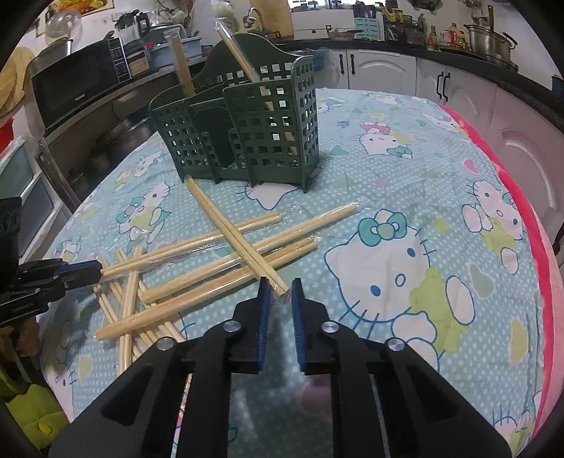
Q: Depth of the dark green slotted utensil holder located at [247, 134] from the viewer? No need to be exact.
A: 0.18 m
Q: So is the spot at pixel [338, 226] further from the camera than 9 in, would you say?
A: nope
